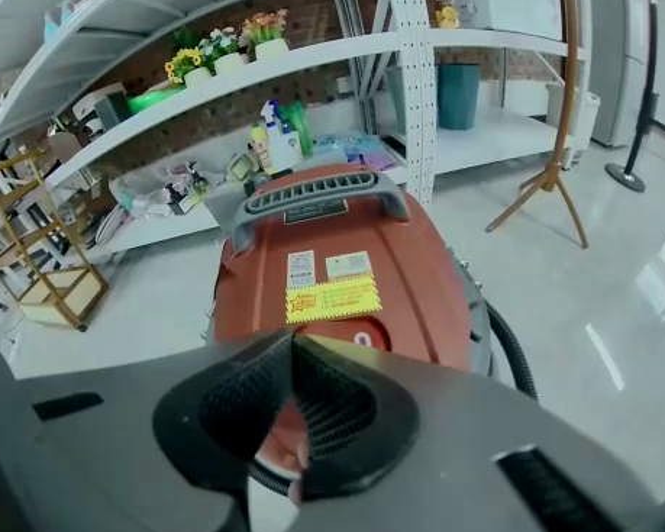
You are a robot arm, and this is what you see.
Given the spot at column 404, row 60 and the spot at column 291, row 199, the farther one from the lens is the spot at column 404, row 60.
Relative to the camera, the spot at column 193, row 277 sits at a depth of 794 millimetres.
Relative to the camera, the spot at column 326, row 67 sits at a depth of 865 millimetres.
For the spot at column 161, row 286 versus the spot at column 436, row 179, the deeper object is the spot at column 436, row 179.
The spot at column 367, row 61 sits 690 millimetres from the camera.
